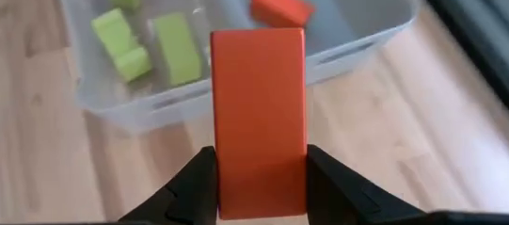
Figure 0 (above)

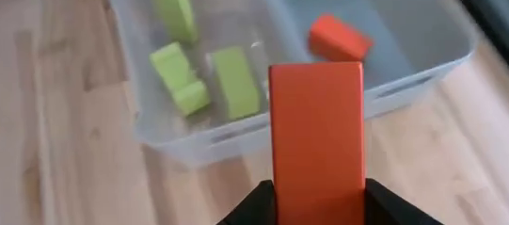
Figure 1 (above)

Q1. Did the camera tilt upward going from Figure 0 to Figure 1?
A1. yes

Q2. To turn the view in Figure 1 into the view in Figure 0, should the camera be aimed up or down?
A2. down

